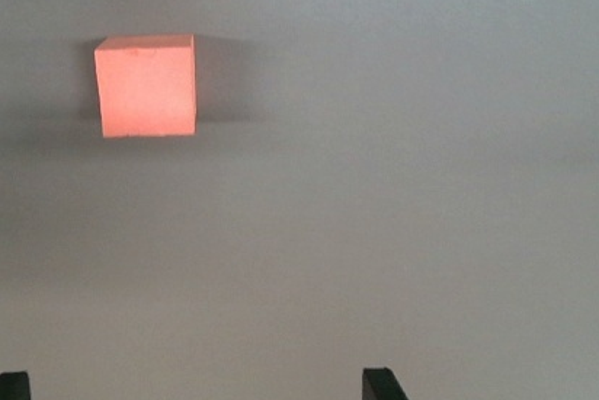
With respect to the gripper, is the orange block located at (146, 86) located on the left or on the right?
Left!
